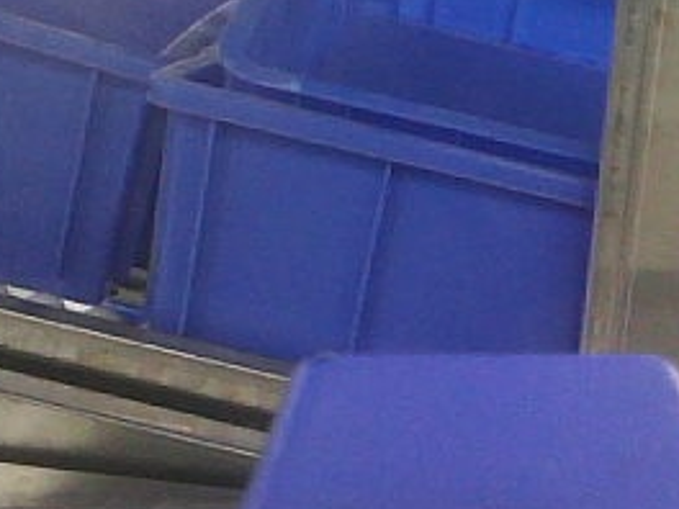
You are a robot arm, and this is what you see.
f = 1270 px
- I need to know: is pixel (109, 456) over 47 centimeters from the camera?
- yes
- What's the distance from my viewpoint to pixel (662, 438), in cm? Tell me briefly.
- Pixel (662, 438) appears at a camera distance of 10.0 centimeters.
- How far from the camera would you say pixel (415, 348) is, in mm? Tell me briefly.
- The estimated depth of pixel (415, 348) from the camera is 741 millimeters.
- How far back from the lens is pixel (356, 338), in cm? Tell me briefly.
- The range from the camera to pixel (356, 338) is 74.3 centimeters.
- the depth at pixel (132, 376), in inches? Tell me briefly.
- Pixel (132, 376) sits 28.5 inches from the camera.
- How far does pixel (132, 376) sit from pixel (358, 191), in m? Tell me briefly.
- The 3D distance between pixel (358, 191) and pixel (132, 376) comes to 0.162 meters.
